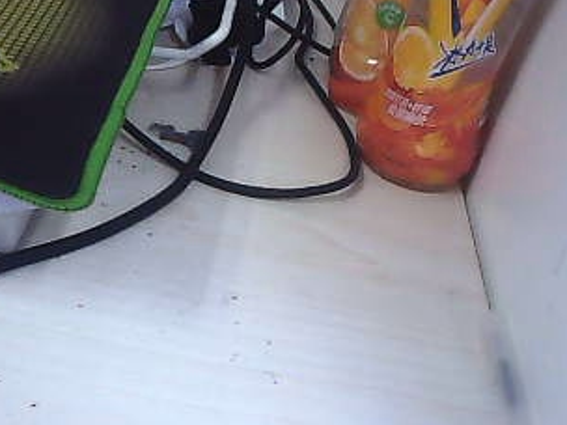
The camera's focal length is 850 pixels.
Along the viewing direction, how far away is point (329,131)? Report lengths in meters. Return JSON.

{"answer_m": 0.484}

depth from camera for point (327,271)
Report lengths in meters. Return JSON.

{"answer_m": 0.377}

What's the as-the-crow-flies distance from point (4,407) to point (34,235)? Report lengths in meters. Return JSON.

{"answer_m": 0.090}

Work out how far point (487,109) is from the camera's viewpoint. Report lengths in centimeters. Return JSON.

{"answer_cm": 44.6}

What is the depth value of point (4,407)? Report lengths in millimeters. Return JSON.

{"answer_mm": 271}

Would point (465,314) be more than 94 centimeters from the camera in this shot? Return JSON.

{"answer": false}

